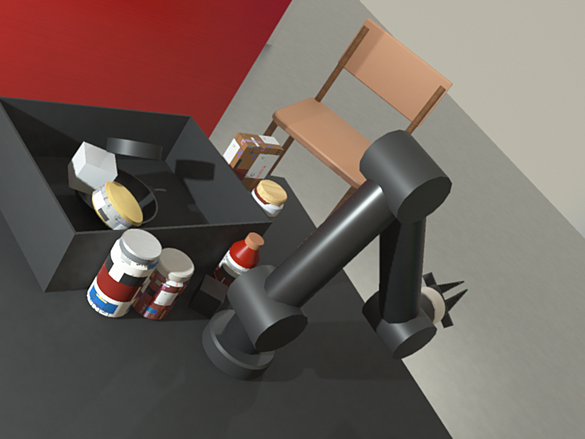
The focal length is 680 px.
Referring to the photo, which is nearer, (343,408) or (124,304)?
(124,304)

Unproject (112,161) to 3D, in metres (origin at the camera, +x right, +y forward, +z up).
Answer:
(-0.297, 1.121, 0.096)

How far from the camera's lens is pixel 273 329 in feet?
3.27

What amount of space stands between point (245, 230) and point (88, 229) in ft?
0.86

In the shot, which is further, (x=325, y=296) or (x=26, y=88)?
(x=26, y=88)

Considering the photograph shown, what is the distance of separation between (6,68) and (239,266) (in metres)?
0.75

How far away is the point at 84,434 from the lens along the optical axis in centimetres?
84.1

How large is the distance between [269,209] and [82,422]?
52.8 cm

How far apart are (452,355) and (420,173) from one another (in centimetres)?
207.3

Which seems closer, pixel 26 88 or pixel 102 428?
pixel 102 428

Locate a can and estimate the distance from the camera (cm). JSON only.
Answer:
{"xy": [117, 206], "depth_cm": 103.1}

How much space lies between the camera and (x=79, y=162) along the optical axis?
1091 millimetres

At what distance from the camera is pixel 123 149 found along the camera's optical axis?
1104mm

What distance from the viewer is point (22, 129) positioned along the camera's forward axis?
112.3 cm

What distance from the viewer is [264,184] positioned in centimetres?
125.3

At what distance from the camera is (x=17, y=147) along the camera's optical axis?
100.7cm

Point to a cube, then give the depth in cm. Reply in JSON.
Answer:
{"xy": [208, 296], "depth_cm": 110.0}

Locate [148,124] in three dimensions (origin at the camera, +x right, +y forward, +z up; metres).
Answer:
(-0.275, 1.291, 0.182)

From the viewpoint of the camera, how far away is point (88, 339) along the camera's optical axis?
3.129 feet

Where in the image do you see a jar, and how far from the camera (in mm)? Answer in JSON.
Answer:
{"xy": [164, 284], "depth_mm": 1003}
